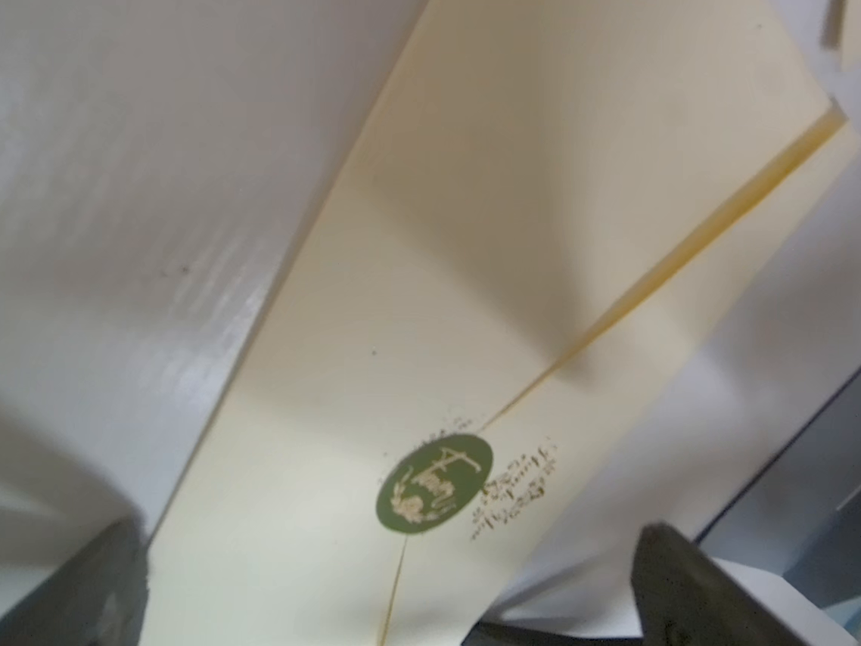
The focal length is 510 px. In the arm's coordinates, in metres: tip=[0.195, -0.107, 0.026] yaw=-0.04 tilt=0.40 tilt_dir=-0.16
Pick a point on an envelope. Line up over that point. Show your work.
Envelope: pixel (491, 284)
Where the gripper would land: (351, 454)
Offset right in the picture ≈ 0.033 m
Offset up in the picture ≈ 0.035 m
Picture right, in the arm's axes = (cos(yaw), sin(yaw)) = (cos(-0.04), sin(-0.04)) = (0.999, -0.040)
Picture up, in the arm's axes = (-sin(yaw), cos(yaw)) = (0.040, 0.999)
Move = offset right · picture right + offset up · picture up = 0.033 · (0.999, -0.040) + 0.035 · (0.040, 0.999) = (0.034, 0.034) m
Target = tip + move = (0.195, -0.107) + (0.034, 0.034) = (0.229, -0.073) m
Length of the move = √(0.034² + 0.034²) = 0.048 m
Already lined up (within 0.02 m)? 0.048 ≥ 0.02, so no
